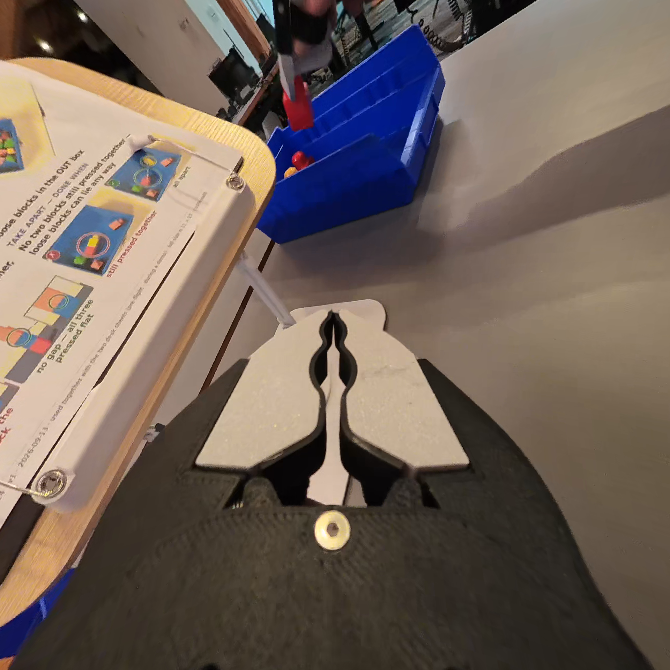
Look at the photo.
Point x=217, y=172 or point x=317, y=4: which one is nearer the camera?
Answer:
point x=217, y=172
Point x=332, y=258 or point x=205, y=173: which one is nearer the camera?
Answer:
point x=205, y=173
Point x=594, y=148 or point x=20, y=354: which one is nearer the camera?
Answer:
point x=20, y=354
